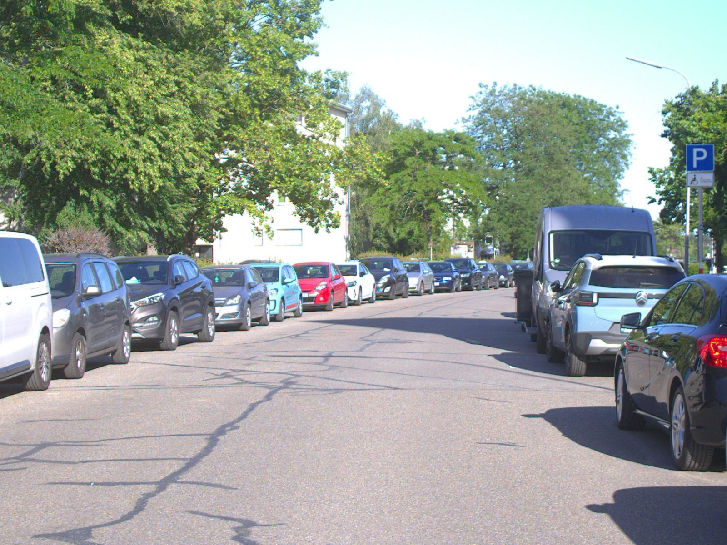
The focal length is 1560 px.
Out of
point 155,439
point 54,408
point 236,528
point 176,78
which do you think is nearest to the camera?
point 236,528

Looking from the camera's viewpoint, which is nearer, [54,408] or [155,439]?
[155,439]

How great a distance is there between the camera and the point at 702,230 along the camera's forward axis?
5870 cm

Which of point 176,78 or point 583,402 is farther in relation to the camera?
point 176,78

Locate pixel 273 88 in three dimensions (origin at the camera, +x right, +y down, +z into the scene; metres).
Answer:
(-3.69, -7.53, 63.92)

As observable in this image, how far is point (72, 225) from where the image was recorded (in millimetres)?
53164

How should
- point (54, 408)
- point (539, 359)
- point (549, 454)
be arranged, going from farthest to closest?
point (539, 359), point (54, 408), point (549, 454)

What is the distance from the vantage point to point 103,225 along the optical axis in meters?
53.7

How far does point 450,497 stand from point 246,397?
7.11m

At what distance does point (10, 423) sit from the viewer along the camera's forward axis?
571 inches

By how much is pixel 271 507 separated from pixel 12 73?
26.9 metres

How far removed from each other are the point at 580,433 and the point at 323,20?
181 feet

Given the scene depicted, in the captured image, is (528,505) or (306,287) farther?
(306,287)

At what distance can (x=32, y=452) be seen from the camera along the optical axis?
12149 millimetres

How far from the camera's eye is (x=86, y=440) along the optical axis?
511 inches

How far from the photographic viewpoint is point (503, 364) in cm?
2187

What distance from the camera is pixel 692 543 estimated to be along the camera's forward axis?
8463 millimetres

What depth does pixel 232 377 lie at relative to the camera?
1954cm

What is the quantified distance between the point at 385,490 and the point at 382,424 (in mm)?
4008

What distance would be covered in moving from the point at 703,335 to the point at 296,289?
93.7ft

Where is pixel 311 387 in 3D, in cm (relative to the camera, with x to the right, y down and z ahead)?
(-61, 133, 1818)

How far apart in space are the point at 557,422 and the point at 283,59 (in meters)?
52.2

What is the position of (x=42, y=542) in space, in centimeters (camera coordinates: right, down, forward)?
(-173, 144, 833)
